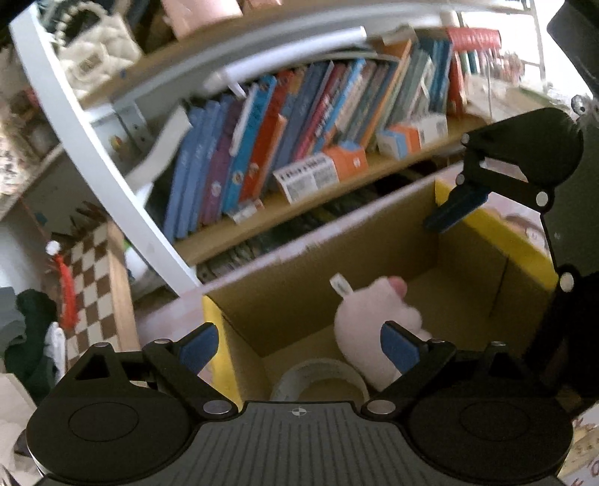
Between the white tape roll at (321, 375) and the spot at pixel (496, 212), the nearer to the camera turns out to be the white tape roll at (321, 375).
The range from the camera to the open cardboard box at (299, 288) is 0.24 m.
Between the pink plush toy at (371, 317) and the spot at pixel (349, 125), the one more in the foreground is the pink plush toy at (371, 317).
From the lens, the spot at pixel (84, 320) is about 0.30 m away.
The Euclidean distance from the pink plush toy at (371, 317) to the white tape roll at (321, 375) measures 0.08 m.
